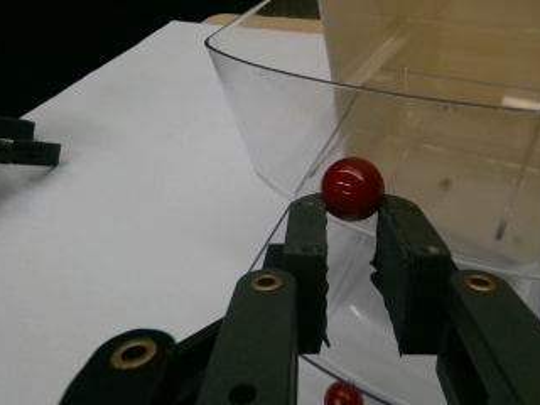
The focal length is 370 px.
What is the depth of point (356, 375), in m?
0.196
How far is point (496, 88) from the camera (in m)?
0.270
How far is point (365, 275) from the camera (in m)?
0.237
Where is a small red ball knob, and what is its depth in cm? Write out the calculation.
Pixel: (351, 186)
Edge pixels: (352, 157), (352, 220)
Size in pixels = 220 - 157 = 63 px
Actual size ≈ 1.8 cm
Distance = focal length × actual size / size in pixels = 370 × 1.8 / 63 = 10.6 cm
